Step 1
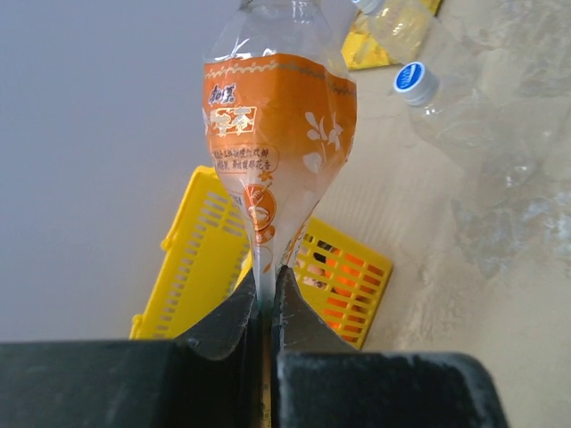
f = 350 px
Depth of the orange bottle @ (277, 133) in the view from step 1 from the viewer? As far as I can tell, the orange bottle @ (277, 133) in the view from step 1 is 8.9 centimetres from the camera.
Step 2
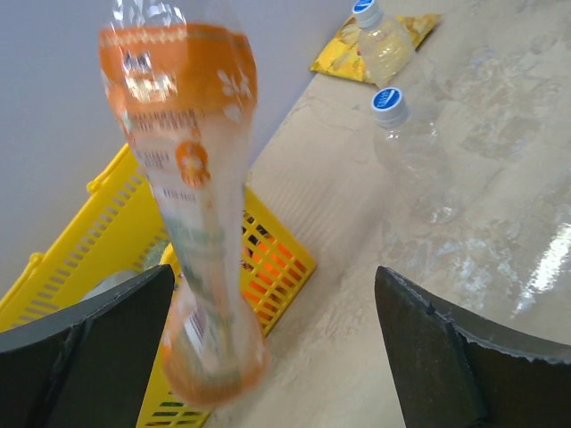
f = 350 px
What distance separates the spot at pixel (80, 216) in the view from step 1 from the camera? From the lens, the spot at pixel (80, 216) in the view from step 1 is about 56.7 centimetres away.
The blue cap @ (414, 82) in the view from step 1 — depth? The camera sees the blue cap @ (414, 82) in the view from step 1 at a depth of 29.1 centimetres.
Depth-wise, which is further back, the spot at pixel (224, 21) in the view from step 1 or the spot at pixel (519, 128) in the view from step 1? Given the spot at pixel (224, 21) in the view from step 1 and the spot at pixel (519, 128) in the view from step 1, the farther one from the lens is the spot at pixel (224, 21) in the view from step 1.
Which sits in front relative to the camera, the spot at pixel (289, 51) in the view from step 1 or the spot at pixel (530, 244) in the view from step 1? Between the spot at pixel (289, 51) in the view from step 1 and the spot at pixel (530, 244) in the view from step 1, the one more in the foreground is the spot at pixel (289, 51) in the view from step 1.
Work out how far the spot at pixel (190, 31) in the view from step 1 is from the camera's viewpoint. The spot at pixel (190, 31) in the view from step 1 lies at roughly 62.1 centimetres from the camera.
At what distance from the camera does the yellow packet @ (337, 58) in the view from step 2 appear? Along the camera's viewing axis, the yellow packet @ (337, 58) in the view from step 2 is 74.2 centimetres out.
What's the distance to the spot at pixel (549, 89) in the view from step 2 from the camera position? Seen from the camera, the spot at pixel (549, 89) in the view from step 2 lies at a depth of 45.8 centimetres.
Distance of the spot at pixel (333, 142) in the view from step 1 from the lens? From where the picture was taken, the spot at pixel (333, 142) in the view from step 1 is about 10.5 centimetres away.
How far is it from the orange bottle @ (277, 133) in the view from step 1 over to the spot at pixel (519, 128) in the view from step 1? The distance of the orange bottle @ (277, 133) in the view from step 1 from the spot at pixel (519, 128) in the view from step 1 is about 44.1 centimetres.
